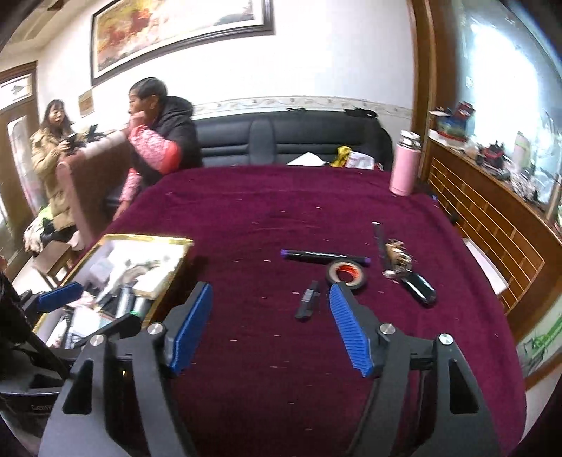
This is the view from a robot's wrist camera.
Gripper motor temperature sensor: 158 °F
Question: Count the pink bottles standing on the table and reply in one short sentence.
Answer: There is one pink bottle on the table.

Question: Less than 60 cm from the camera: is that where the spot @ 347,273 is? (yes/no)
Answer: Yes.

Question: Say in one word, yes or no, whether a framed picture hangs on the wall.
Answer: Yes

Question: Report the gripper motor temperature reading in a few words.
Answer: 158 °F

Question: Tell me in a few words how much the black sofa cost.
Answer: Can't tell from the photo.

